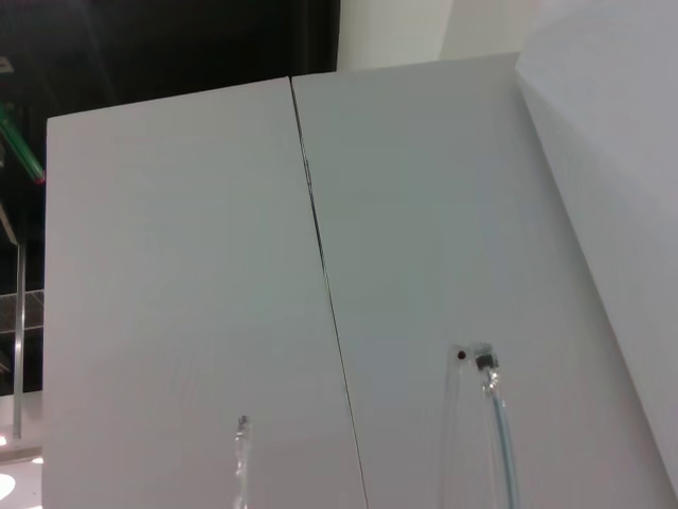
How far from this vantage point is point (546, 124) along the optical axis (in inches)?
35.32

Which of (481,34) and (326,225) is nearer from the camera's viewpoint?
(326,225)

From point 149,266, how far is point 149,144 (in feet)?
0.599

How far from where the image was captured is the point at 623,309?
77.2cm

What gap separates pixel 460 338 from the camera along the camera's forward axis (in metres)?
0.840

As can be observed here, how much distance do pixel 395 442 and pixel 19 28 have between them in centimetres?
295.4

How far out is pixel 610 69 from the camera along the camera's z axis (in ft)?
2.364

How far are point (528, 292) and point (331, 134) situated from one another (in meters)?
0.358

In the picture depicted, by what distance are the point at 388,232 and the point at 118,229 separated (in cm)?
37.4

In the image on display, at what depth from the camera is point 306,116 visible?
94.9 cm

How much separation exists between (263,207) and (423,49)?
934 mm

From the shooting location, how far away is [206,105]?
0.953m

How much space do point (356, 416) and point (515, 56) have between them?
60.1 cm

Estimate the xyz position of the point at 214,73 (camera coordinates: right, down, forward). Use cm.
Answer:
(-67.6, -93.6, 331.3)

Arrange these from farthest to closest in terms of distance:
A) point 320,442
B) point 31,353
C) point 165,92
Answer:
point 31,353 → point 165,92 → point 320,442

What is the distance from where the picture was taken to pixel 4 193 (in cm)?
440.6

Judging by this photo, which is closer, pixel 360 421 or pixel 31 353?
pixel 360 421

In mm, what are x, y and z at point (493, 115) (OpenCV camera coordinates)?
(219, -210, 961)

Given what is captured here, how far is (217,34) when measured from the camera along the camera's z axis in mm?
3048

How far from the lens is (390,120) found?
95.0 centimetres

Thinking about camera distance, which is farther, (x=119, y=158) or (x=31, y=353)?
(x=31, y=353)

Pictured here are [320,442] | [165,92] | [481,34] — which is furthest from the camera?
[165,92]

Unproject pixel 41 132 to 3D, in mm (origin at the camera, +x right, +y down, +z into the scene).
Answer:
(-1770, -721, 3769)
